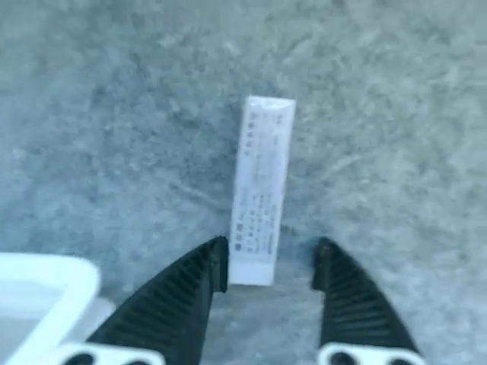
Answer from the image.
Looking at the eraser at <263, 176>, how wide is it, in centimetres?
I'd estimate 1.8 cm.
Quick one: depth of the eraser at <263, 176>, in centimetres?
About 12.2 cm from the camera.
